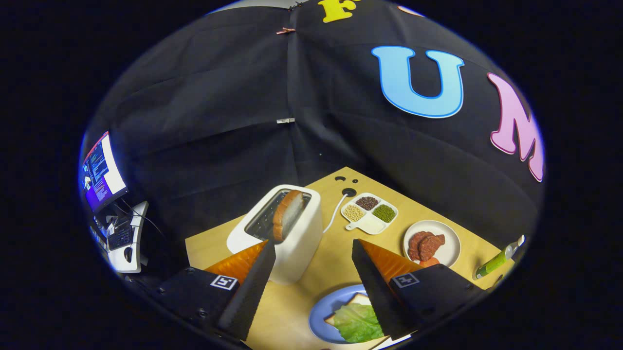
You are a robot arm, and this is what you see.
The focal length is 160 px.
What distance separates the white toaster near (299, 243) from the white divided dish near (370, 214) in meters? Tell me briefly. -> 0.285 meters or so.
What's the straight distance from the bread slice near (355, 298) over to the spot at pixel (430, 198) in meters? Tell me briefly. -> Looks like 0.487 meters.
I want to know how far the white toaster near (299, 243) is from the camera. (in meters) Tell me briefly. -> Looks like 0.245 meters.
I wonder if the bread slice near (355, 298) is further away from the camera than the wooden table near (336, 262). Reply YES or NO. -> NO
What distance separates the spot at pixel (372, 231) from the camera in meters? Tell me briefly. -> 0.407 meters or so.
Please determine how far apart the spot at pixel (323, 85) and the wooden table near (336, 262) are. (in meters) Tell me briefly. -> Just about 0.838 meters.
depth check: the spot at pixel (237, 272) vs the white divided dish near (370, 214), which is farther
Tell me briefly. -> Farther: the white divided dish near (370, 214)
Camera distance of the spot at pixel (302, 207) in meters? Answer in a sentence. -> That's 0.301 meters.
